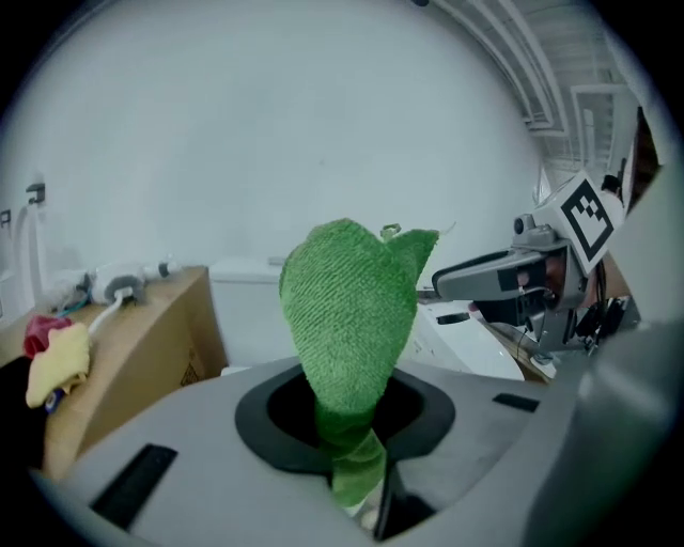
### Need the farther of the surface at 421,187 and the cloth at 352,311 from the camera.
The surface at 421,187

### Say whether the surface at 261,142 sits closer to the lens than the surface at 397,216 does. Write 1 for yes and 0 for no.
1

### What depth would a depth sensor at the camera report for the surface at 440,346?
0.588 m

### The surface at 452,157 is how far from the camera?
0.648 m

### Distance between the cloth at 352,311 and the surface at 421,187 please
0.819 m

